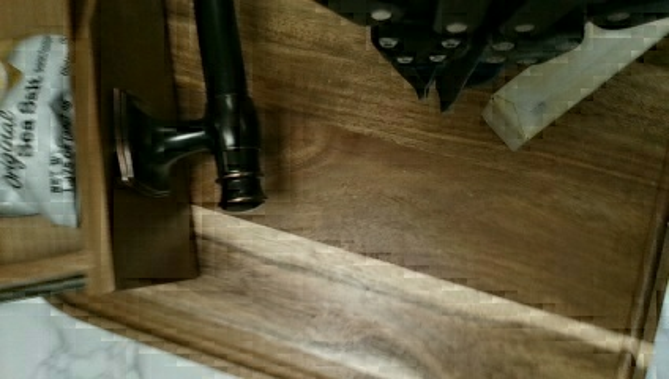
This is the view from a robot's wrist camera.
[INFO] distance from camera to point (308,157) (m): 0.31
[INFO] point (286,341) depth from viewpoint (m): 0.30
[INFO] d(point (7,168), point (504,341)) (m): 0.29
[INFO] point (216,345) camera range (m): 0.30
[INFO] distance from point (627,103) to point (453,281) (m): 0.15
